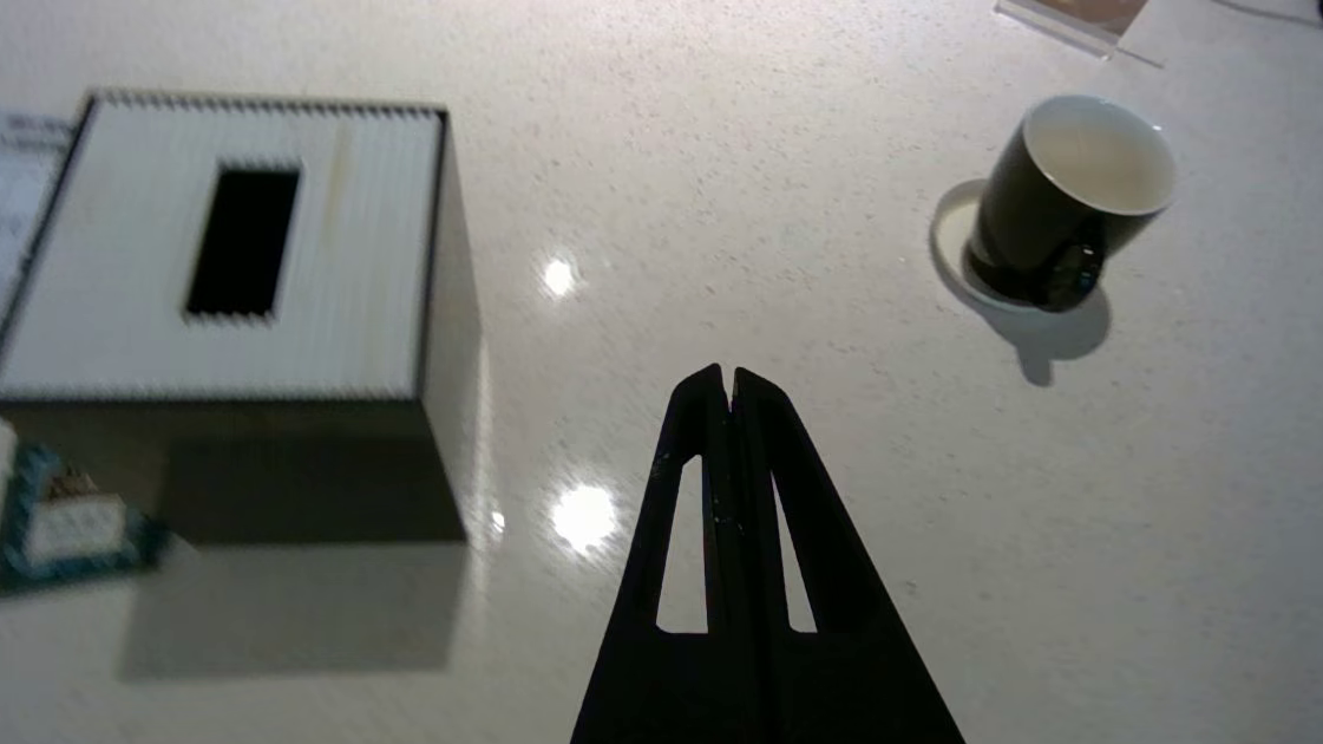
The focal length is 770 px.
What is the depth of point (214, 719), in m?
0.34
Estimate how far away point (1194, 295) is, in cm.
50.5
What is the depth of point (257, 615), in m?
0.36
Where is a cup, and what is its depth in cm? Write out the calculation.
Pixel: (1082, 175)
Endpoints: (998, 162), (1128, 240)
Apparent size = sqrt((1128 - 998)^2 + (240 - 162)^2) = 152 px
Real size ≈ 8.2 cm
Distance = focal length * real size / apparent size = 770 * 8.2 / 152 = 41.5 cm
